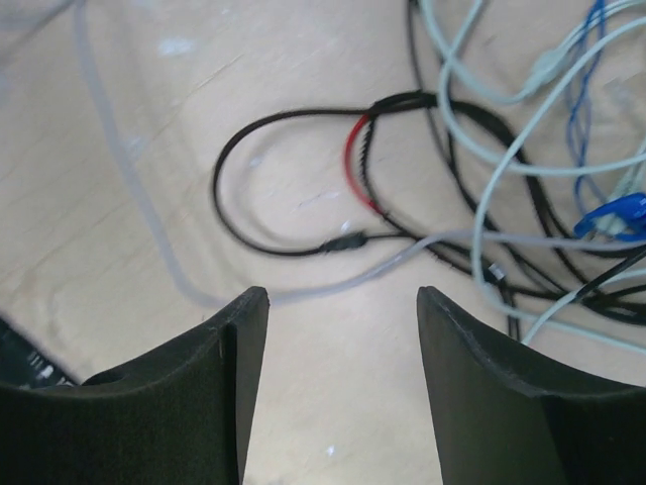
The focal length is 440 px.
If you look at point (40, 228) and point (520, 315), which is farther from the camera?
point (40, 228)

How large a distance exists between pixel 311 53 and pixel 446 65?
0.264 feet

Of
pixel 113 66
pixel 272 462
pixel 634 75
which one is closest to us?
pixel 634 75

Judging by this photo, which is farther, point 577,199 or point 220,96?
point 220,96

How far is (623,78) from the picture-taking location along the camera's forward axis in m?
0.233

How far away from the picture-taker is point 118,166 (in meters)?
0.306

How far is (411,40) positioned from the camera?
252 mm

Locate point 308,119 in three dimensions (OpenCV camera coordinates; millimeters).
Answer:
(-9, -76, 274)

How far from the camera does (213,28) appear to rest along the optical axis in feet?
0.901

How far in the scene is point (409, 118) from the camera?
0.261 m

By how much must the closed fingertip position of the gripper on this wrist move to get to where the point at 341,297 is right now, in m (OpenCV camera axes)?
(0.006, 0.019, 0.143)

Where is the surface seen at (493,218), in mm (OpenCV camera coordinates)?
(104, -14, 263)

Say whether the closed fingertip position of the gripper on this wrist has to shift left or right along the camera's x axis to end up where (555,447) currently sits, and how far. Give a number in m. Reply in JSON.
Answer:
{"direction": "right", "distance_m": 0.023}

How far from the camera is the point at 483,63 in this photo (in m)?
0.247

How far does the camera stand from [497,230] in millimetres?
263

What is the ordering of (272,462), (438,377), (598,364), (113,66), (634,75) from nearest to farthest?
(438,377)
(634,75)
(598,364)
(113,66)
(272,462)

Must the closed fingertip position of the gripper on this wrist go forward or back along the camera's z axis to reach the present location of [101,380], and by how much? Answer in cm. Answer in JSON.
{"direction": "back", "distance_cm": 7.4}

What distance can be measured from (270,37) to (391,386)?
0.780 feet

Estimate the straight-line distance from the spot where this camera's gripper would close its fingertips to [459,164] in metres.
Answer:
0.149

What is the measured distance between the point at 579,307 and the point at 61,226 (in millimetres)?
358

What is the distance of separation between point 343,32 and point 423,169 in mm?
93

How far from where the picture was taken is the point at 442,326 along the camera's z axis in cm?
10.8

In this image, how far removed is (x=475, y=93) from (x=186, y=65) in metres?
0.180

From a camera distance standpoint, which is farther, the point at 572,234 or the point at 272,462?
the point at 272,462

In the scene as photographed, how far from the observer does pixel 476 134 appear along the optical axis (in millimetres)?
255

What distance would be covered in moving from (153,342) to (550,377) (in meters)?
0.310

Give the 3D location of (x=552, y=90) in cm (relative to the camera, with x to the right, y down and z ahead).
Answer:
(13.1, -8.6, 24.2)
